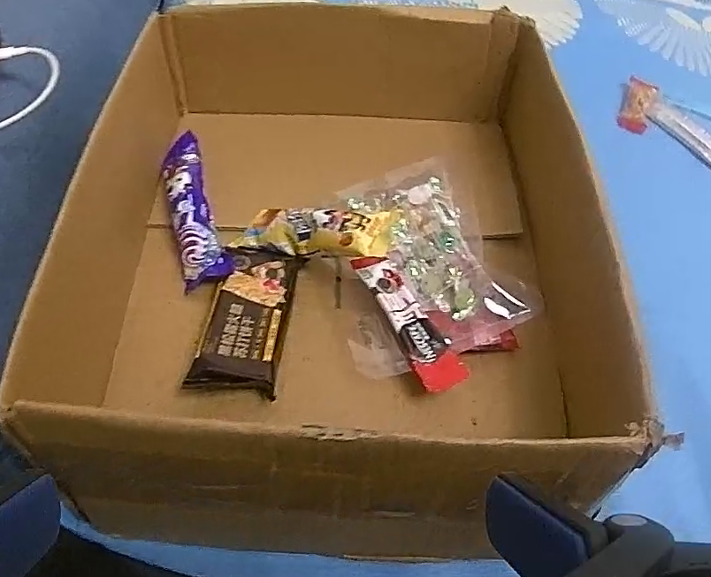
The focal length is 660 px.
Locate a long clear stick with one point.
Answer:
(698, 143)

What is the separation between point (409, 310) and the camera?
15.00 inches

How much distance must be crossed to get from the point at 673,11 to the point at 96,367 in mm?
773

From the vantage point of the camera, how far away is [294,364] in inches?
15.04

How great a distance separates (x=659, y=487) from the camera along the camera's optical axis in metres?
0.36

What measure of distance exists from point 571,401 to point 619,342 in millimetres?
71

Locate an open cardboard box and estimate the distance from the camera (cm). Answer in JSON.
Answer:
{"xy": [313, 470], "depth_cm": 26.4}

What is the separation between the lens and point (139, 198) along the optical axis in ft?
1.42

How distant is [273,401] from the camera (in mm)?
363

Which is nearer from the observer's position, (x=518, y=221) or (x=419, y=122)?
(x=518, y=221)

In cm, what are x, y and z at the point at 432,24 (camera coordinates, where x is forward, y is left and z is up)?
(46.0, -6.1, 19.6)

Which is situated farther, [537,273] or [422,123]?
[422,123]

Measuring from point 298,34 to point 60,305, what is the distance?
0.918ft

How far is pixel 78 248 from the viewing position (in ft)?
1.08

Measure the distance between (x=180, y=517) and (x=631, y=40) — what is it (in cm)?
67.9

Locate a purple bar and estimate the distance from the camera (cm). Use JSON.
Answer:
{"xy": [194, 211], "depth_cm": 42.7}

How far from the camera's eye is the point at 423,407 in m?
0.37

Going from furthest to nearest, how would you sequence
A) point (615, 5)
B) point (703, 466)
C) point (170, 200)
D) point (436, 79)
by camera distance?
1. point (615, 5)
2. point (436, 79)
3. point (170, 200)
4. point (703, 466)

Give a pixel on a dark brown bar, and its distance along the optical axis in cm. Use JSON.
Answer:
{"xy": [242, 333], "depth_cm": 37.1}

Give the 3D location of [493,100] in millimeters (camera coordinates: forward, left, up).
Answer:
(511, -114, 152)

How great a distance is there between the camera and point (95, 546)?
1.085 feet
